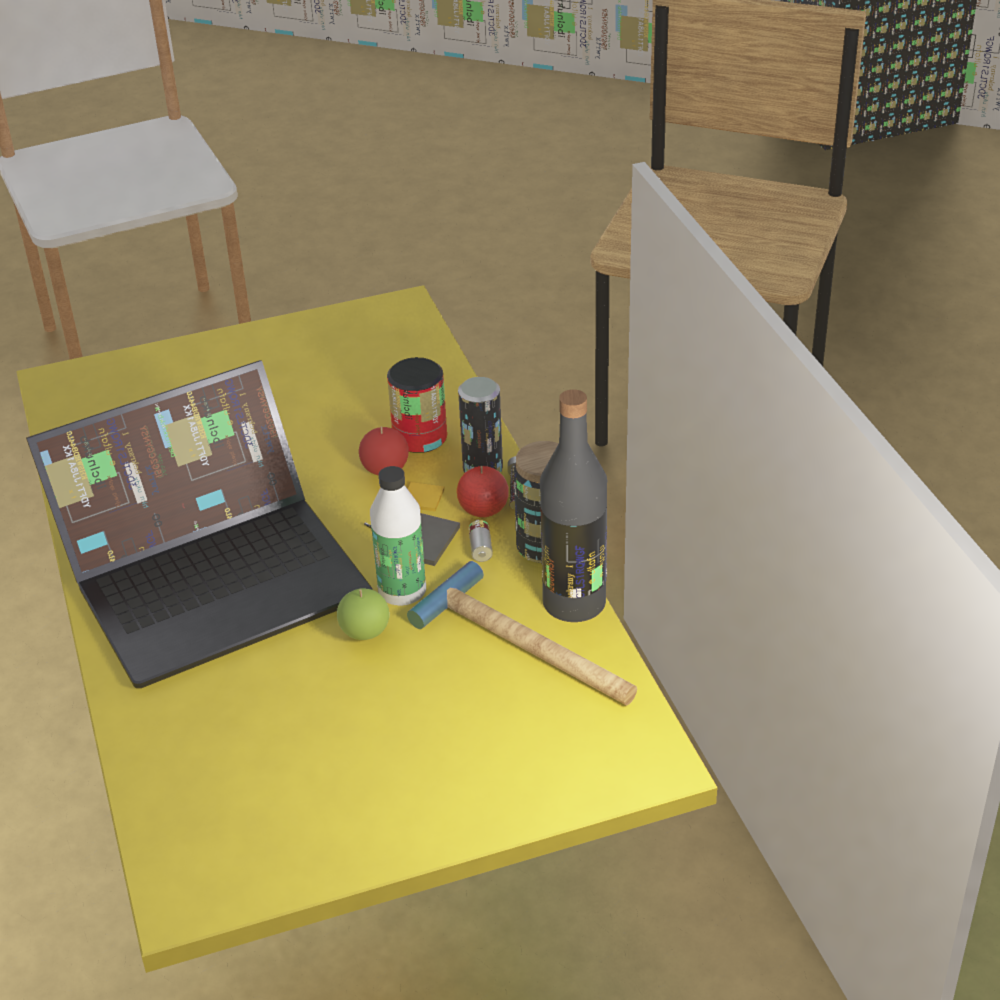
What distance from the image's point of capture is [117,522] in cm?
208.4

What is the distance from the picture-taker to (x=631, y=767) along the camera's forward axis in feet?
6.000

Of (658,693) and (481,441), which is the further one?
(481,441)

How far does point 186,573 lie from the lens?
81.73 inches

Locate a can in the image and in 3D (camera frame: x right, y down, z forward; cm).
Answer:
(480,423), at (-2.5, -9.7, 215.4)

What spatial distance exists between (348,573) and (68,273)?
2.429 metres

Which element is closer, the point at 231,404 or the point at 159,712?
the point at 159,712

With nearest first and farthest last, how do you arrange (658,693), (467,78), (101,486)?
(658,693) < (101,486) < (467,78)

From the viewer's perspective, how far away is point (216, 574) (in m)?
2.074

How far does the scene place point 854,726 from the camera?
228.9 cm

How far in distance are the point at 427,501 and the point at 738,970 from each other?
949 mm

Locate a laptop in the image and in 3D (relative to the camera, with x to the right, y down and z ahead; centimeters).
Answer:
[190, 524], at (-38.7, 3.1, 212.2)

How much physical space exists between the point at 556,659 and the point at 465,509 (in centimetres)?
29.0

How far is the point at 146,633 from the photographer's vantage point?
6.554ft

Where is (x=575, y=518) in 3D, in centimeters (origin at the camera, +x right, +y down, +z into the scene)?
(8.5, 2.1, 190.4)

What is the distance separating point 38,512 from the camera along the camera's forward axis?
3.507m

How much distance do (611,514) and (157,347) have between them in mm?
1231

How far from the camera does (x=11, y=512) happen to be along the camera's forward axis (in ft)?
11.514

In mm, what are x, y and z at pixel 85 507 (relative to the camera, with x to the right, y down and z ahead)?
(-505, 9, 2066)
